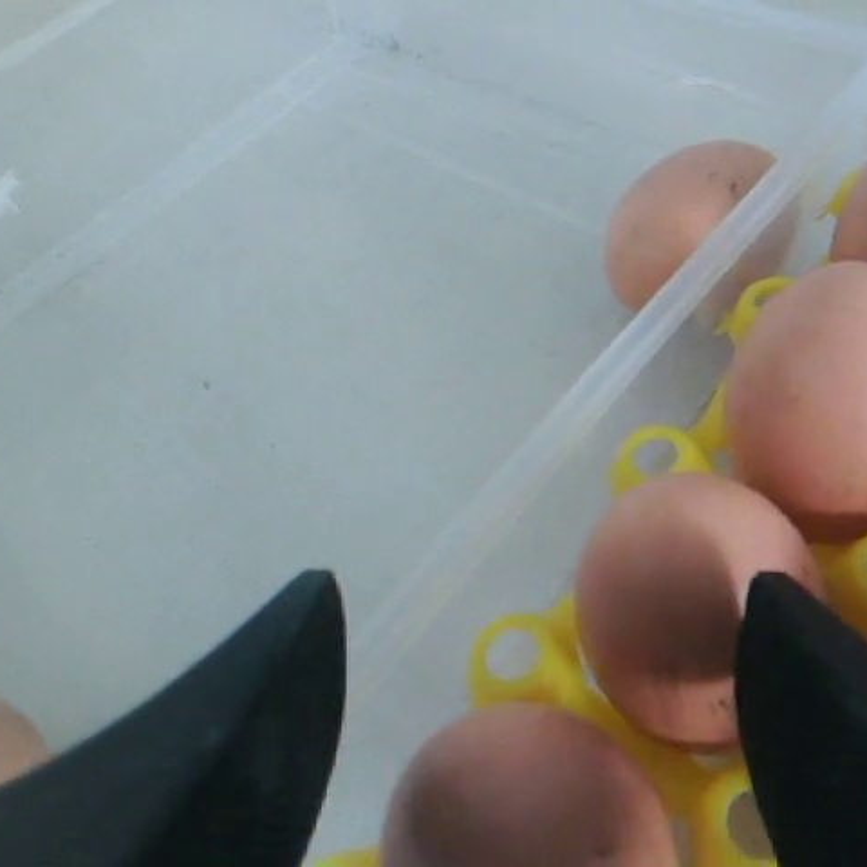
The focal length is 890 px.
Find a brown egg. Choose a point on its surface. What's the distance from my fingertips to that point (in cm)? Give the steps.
Where the fingertips would meet: pixel (545, 632), depth ≈ 12.0 cm
Brown egg: pixel (522, 784), depth ≈ 12.0 cm
Ahead = object depth − fingertip depth = 12.0 − 12.0 = 0.0 cm
Right of the fingertips ≈ -0.3 cm
Down from the fingertips ≈ 2.0 cm
Total distance = √(ahead² + right² + down²) = √(0.0² + (-0.3)² + 2.0²) = 2.0 cm
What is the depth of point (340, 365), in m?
0.267
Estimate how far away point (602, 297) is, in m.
0.266
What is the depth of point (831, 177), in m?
0.211
